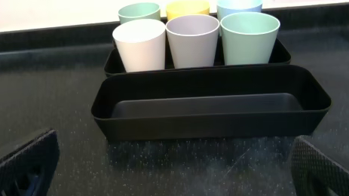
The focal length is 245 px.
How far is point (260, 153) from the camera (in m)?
0.262
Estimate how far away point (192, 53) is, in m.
0.332
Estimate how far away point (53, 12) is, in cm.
48.2
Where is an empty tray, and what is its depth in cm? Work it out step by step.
Position in the image: (212, 127)
Edge pixels: (93, 104), (331, 102)
Apparent span = √((331 − 93)² + (104 − 102)²) = 238 px
Physical span ≈ 26.2 cm
Depth = focal length × physical span ÷ apparent span = 245 × 26.2 ÷ 238 = 27.0 cm
